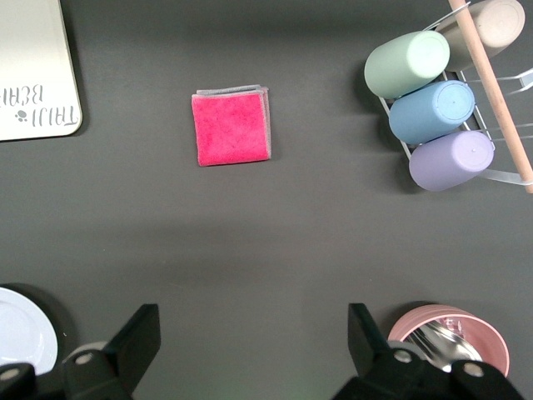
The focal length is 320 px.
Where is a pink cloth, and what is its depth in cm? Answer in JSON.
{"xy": [231, 120], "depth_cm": 52.2}
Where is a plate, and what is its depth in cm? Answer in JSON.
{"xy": [28, 339], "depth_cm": 60.9}
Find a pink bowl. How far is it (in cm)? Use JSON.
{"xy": [489, 343], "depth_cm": 52.4}
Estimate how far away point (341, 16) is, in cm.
50.5
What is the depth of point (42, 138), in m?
0.553
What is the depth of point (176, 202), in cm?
57.0
